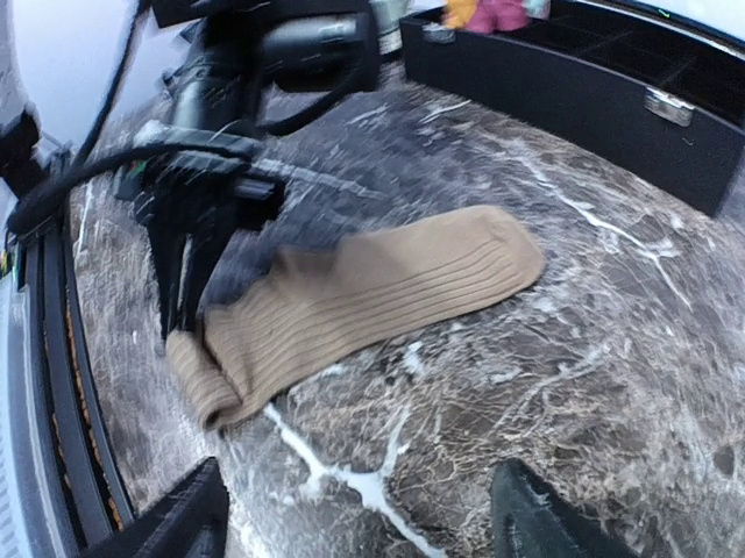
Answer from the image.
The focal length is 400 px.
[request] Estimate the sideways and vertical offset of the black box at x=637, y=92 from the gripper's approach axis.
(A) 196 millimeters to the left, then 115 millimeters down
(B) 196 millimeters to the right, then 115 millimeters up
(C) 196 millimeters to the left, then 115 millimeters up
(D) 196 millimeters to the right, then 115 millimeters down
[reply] (B)
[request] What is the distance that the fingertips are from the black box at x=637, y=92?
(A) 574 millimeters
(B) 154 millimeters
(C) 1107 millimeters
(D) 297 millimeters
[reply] (D)
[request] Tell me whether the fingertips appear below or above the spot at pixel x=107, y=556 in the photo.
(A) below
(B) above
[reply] (B)
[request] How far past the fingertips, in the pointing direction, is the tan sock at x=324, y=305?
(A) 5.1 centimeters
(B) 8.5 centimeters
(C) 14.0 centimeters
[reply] (C)
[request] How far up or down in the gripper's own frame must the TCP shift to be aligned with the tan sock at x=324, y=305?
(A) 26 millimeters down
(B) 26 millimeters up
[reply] (A)
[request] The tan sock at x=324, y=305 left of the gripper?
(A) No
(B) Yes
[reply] (B)
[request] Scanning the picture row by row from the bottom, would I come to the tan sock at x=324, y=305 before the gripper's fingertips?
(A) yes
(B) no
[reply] (B)
